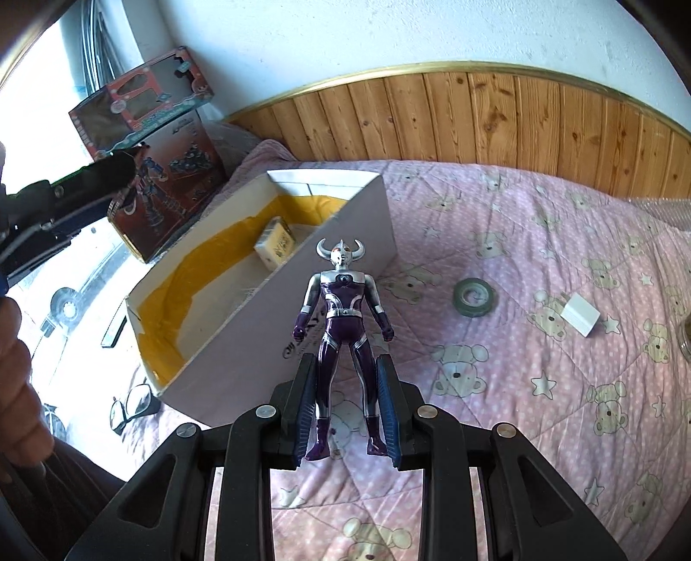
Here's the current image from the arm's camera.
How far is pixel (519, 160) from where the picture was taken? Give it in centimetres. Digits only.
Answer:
40.6
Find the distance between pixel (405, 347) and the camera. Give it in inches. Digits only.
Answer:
10.3
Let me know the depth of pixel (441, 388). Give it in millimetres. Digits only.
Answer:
222
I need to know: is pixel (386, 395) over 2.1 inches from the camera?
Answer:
yes
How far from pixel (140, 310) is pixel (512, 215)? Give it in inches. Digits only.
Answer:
22.6
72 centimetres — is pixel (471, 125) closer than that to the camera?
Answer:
yes
